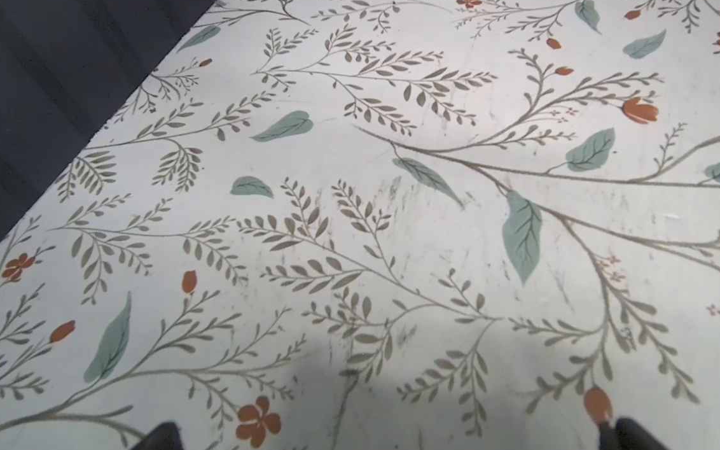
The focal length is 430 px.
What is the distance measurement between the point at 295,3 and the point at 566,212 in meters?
0.233

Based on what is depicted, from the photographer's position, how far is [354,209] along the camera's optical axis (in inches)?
7.39

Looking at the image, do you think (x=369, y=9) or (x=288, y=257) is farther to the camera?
(x=369, y=9)

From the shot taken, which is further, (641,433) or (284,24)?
(284,24)

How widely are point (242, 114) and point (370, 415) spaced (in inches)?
6.50

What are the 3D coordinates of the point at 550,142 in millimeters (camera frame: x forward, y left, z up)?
(187, -87, 35)

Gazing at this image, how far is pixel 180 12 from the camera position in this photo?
1.255 feet

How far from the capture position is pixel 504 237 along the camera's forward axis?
0.166 m

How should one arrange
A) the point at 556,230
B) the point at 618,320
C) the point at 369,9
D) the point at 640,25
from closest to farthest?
1. the point at 618,320
2. the point at 556,230
3. the point at 640,25
4. the point at 369,9

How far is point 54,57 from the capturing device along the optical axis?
0.299 meters

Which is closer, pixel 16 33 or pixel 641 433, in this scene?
pixel 641 433

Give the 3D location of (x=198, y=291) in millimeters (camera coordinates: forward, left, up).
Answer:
(180, 64, -25)

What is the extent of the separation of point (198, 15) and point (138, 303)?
306 millimetres

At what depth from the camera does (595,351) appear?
0.137 metres

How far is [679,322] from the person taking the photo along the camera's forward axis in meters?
0.136

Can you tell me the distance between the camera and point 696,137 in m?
0.174

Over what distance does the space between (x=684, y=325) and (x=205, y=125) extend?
0.232 meters

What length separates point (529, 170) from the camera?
181 mm

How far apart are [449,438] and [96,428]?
4.69 inches

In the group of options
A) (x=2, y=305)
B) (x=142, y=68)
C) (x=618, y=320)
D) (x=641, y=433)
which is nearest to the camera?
(x=641, y=433)

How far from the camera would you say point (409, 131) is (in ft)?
0.682

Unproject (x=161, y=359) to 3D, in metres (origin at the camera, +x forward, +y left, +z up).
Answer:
(0.166, 0.072, -0.046)

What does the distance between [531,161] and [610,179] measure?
33 millimetres
